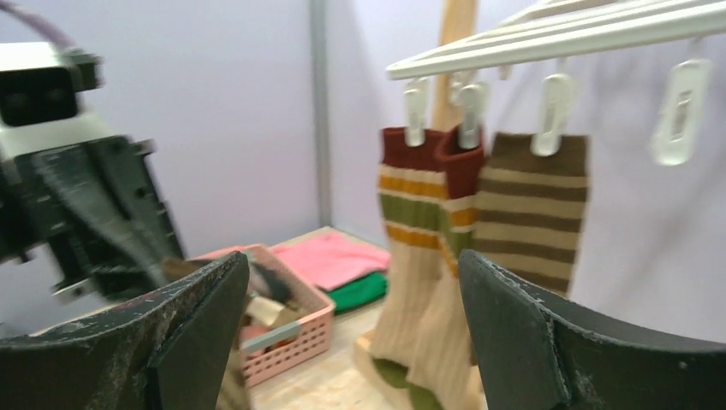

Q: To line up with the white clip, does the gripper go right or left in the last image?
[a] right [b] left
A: a
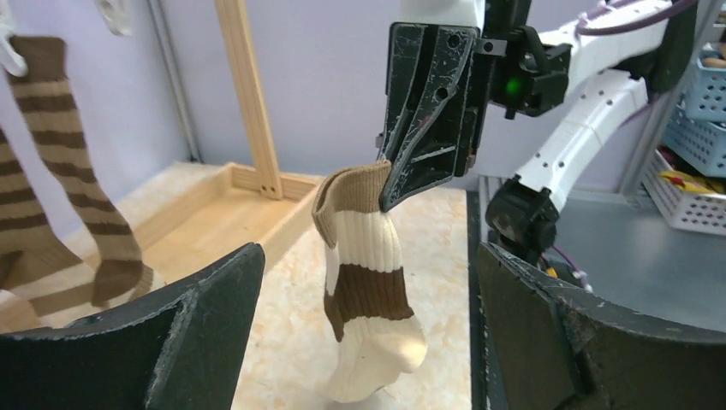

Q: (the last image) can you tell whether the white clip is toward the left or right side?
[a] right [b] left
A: b
